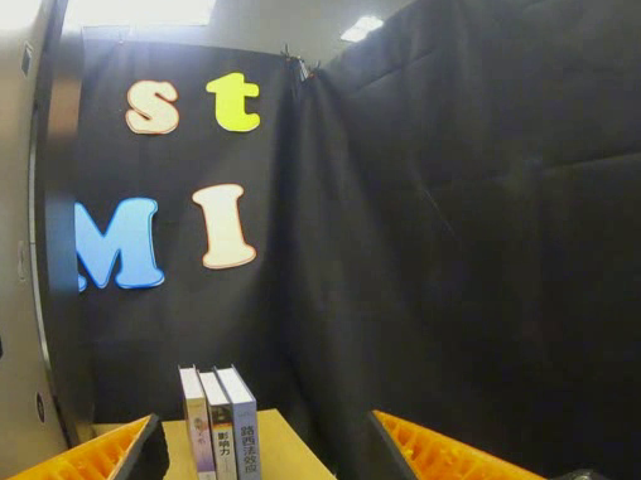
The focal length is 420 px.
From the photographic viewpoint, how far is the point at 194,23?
9.216ft

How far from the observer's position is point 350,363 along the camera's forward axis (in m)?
1.057

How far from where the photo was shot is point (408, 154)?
0.956 meters

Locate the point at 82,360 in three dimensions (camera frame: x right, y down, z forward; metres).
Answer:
(-0.420, 0.253, 0.604)

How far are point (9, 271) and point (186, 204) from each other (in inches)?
36.24

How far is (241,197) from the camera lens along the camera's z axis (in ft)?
4.168

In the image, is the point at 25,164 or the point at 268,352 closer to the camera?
the point at 25,164

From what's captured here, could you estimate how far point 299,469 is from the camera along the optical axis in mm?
652

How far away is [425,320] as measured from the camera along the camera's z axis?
2.894 ft

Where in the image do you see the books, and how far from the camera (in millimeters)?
(222, 432), 523 millimeters

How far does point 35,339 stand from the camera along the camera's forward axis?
37.3cm

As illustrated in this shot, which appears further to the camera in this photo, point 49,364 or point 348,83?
point 348,83

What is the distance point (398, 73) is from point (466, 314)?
69.8cm

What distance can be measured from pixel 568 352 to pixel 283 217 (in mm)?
964

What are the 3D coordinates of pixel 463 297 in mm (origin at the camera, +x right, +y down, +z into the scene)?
(301, 135, 797)

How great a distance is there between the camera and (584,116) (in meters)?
0.558

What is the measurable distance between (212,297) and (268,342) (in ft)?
0.763
